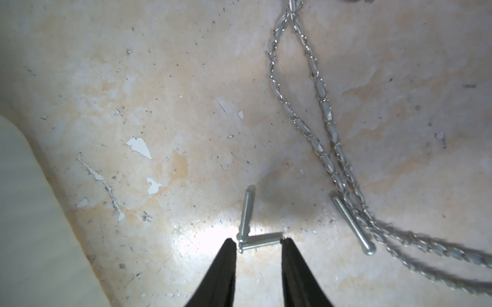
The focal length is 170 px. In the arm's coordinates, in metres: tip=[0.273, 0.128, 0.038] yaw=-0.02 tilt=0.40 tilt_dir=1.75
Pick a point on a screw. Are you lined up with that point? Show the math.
Screw: at (241, 237)
Spot straight below the gripper: (252, 224)
Gap right in the image: about -0.008 m
Gap up in the image: about -0.008 m
Image right, in the arm's axes = (cos(yaw), sin(yaw)) = (cos(-0.02), sin(-0.02)) = (1.000, -0.020)
Image up, in the arm's axes = (-sin(yaw), cos(yaw)) = (0.020, 1.000)
Move = gap right * image right + gap up * image up = -0.008 * (1.000, -0.020) + (-0.008) * (0.020, 1.000) = (-0.008, -0.008) m
New position = tip + move = (0.273, 0.128) + (-0.008, -0.008) = (0.265, 0.120) m
Distance to move = sqrt((-0.008)^2 + (-0.008)^2) = 0.011 m
Lined up (within 0.02 m)? 0.011 < 0.02, so yes
